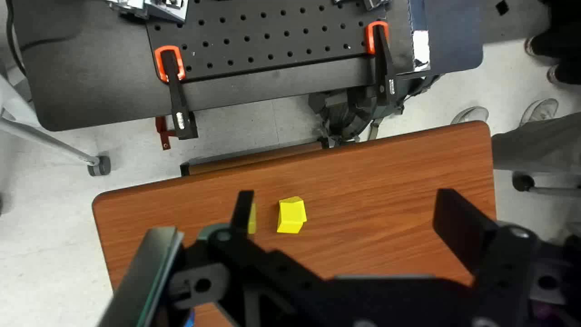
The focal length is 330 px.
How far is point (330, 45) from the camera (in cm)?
43.6
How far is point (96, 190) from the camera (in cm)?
116.2
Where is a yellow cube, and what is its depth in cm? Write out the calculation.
Location: (291, 214)
Opposite edges: (291, 233), (293, 197)
Size in pixels = sqrt((293 - 291)**2 + (233 - 197)**2) = 36 px
True size ~ 5.0 cm
Depth = focal length * true size / size in pixels = 330 * 5.0 / 36 = 45.8 cm
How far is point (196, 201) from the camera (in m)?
0.461
